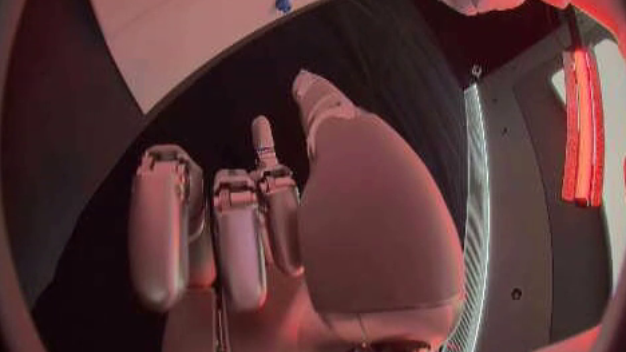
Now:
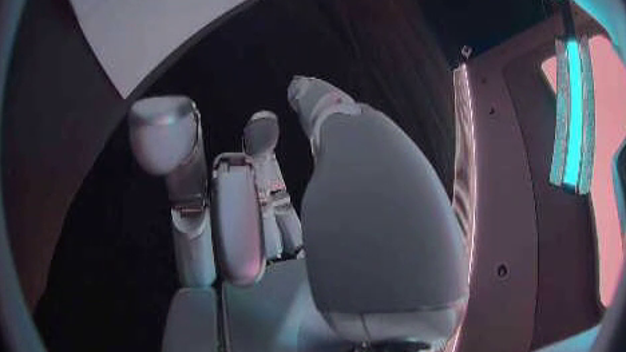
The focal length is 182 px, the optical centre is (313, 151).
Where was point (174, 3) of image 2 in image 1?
[195, 29]
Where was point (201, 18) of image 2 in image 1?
[219, 43]
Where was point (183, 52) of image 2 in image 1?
[202, 75]
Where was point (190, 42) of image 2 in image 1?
[208, 65]
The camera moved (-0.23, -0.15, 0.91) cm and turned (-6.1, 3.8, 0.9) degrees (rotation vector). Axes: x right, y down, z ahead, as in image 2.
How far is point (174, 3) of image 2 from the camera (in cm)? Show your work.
Match in image 1: (195, 29)
Lens distortion: too large to triangulate
Depth: about 12.0 cm
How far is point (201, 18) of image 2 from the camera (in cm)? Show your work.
Match in image 1: (219, 43)
Lens distortion: too large to triangulate
Depth: about 17.7 cm
